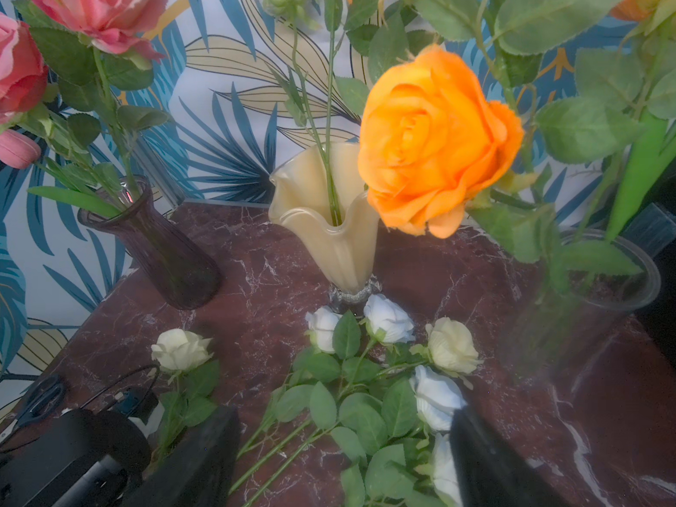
Is the x-value of the dark purple vase near 184,273 larger than that of the pink bud near 11,146 in the image?

Yes.

If the orange rose near 440,138 had been mistakenly moved to exactly where the pink bud near 11,146 is, which way would it need to go back in the image, right or left?

Right.

Treated as a south-up map, would the dark purple vase near 184,273 lie to the south of the pink bud near 11,146?

No.

Would tapping the dark purple vase near 184,273 from the right move it closer to the middle of the image?

No.

